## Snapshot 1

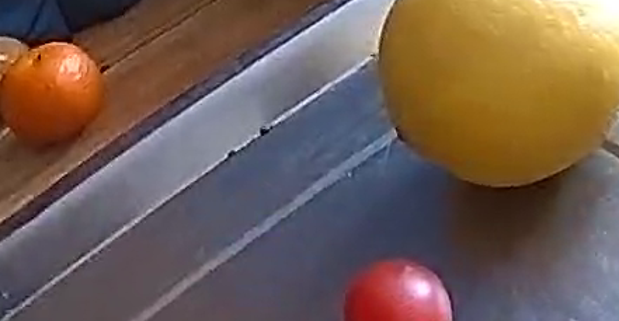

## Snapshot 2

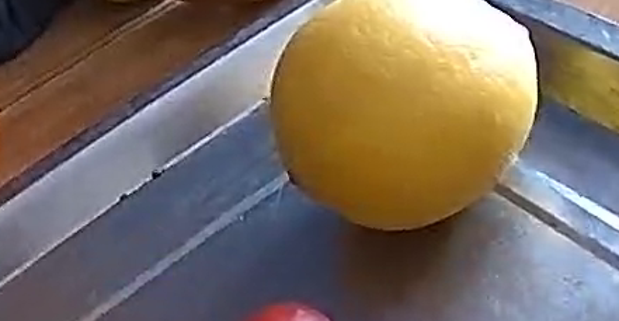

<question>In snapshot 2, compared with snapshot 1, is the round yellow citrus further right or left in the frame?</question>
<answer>left</answer>
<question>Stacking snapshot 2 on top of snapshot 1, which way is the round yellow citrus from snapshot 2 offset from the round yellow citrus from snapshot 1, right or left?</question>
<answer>left</answer>
